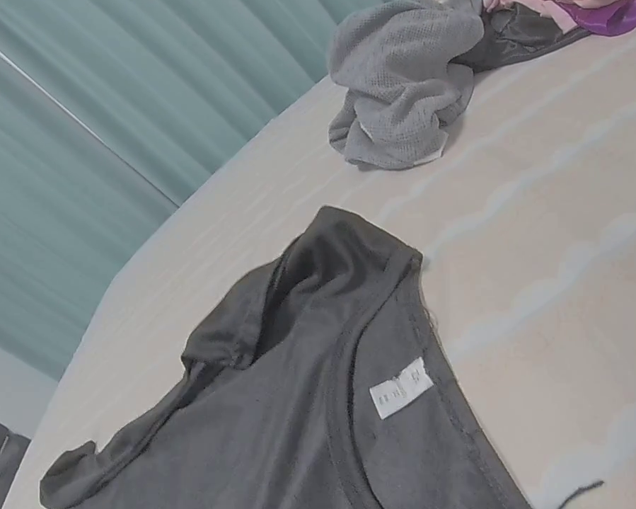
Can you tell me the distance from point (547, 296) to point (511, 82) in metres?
0.270

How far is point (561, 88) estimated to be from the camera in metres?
0.271

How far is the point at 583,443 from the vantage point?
101mm

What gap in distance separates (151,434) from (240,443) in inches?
5.27

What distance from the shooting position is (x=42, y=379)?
204.4 cm

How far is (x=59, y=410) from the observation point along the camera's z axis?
0.666 meters

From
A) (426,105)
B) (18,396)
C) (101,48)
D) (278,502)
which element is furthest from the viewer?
(18,396)

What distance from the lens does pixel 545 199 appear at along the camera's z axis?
0.199 meters

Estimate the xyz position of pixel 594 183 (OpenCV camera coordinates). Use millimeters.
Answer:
(154, -48, 183)

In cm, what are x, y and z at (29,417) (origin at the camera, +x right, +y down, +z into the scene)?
(-189.5, 94.3, 180.9)

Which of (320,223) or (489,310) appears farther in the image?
(320,223)

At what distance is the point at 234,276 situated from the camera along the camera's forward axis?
42.7 centimetres

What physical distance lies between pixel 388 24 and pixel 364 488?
402 mm

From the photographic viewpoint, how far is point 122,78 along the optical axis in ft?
4.470

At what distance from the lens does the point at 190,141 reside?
60.39 inches

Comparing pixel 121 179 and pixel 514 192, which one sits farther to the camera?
pixel 121 179

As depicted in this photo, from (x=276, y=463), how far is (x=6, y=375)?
2691 mm

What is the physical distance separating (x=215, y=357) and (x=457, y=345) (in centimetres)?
18.3

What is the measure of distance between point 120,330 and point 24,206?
1425mm

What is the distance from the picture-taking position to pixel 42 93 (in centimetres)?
132.1

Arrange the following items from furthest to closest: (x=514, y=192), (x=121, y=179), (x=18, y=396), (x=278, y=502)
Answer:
(x=18, y=396)
(x=121, y=179)
(x=514, y=192)
(x=278, y=502)

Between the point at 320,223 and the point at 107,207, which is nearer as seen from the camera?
the point at 320,223

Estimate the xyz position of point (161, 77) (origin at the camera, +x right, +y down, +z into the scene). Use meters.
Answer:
(-0.605, -0.733, 1.389)
